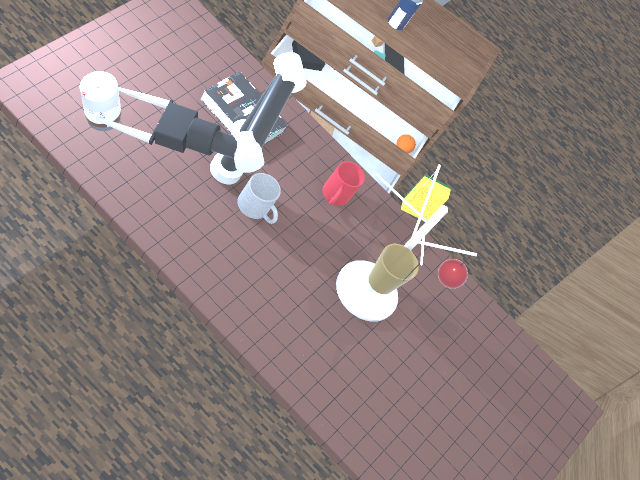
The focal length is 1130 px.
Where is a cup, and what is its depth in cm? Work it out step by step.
Position in the image: (393, 269)
Edge pixels: (369, 282), (412, 253)
Span in the image = sqrt((412 - 369)**2 + (282 - 253)**2) = 52 px
Real span ~ 11.4 cm
Depth = focal length * real span / span in the image = 1130 * 11.4 / 52 = 247.7 cm
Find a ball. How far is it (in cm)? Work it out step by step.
Position in the image: (452, 273)
Edge pixels: (442, 263), (463, 283)
Span in the image = sqrt((463 - 442)**2 + (283 - 263)**2) = 29 px
Real span ~ 6.4 cm
Depth = focal length * real span / span in the image = 1130 * 6.4 / 29 = 249.4 cm
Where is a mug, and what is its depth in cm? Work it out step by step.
Position in the image: (343, 183)
Edge pixels: (329, 201), (357, 165)
Span in the image = sqrt((357 - 329)**2 + (201 - 165)**2) = 46 px
Real span ~ 11.2 cm
Depth = focal length * real span / span in the image = 1130 * 11.2 / 46 = 275.1 cm
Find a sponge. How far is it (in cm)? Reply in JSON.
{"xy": [421, 195], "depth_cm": 260.9}
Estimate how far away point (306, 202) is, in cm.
271.4
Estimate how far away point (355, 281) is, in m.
2.637
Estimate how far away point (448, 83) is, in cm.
363.4
